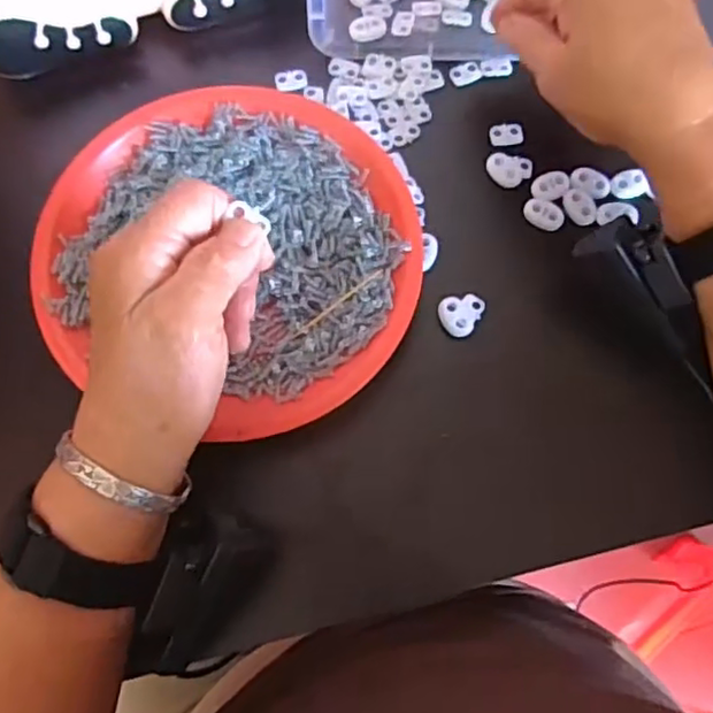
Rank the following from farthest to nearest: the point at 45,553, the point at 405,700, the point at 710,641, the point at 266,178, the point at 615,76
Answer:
the point at 710,641, the point at 266,178, the point at 615,76, the point at 405,700, the point at 45,553

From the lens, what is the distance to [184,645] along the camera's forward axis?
0.991 ft

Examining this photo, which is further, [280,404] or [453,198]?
[453,198]

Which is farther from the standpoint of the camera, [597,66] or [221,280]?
[597,66]

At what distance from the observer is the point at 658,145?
32.1cm

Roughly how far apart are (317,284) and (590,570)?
0.896m

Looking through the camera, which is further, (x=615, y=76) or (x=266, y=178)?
(x=266, y=178)

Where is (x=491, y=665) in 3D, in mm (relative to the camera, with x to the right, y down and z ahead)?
(59, 134, 307)

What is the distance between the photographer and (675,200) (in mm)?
323

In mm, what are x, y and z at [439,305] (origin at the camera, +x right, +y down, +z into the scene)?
(45, -28, 381)

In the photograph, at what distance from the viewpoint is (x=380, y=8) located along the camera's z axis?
0.432 m

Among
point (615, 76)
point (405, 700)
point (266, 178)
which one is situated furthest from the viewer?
point (266, 178)

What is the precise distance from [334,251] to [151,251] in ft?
0.453

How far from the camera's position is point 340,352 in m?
0.359

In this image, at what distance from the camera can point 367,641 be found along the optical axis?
35.0cm

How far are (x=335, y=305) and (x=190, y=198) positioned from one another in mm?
116

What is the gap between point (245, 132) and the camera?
394mm

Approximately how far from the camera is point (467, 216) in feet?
1.331

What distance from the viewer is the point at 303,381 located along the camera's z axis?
0.355m

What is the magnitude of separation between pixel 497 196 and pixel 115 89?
258 mm

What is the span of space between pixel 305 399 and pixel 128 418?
0.357 ft

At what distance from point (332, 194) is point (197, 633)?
0.232 m

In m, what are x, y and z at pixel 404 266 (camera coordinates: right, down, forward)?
(0.025, -0.047, 0.365)
